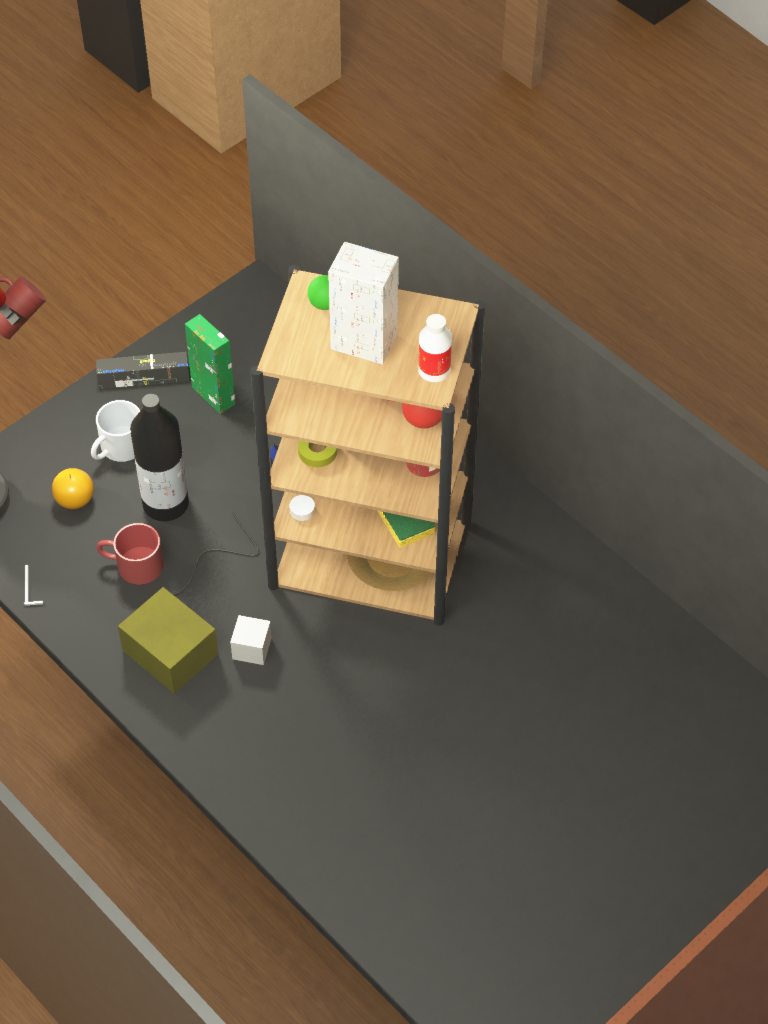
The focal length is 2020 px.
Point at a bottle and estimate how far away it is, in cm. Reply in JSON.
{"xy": [159, 461], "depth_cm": 365.7}
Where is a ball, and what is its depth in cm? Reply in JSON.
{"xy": [319, 292], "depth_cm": 324.8}
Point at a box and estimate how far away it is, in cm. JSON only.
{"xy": [142, 370], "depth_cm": 396.2}
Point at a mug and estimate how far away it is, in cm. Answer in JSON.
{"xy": [136, 553], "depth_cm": 376.2}
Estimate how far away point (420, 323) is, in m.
3.275
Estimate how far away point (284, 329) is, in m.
3.267
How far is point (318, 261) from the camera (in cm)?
400.1
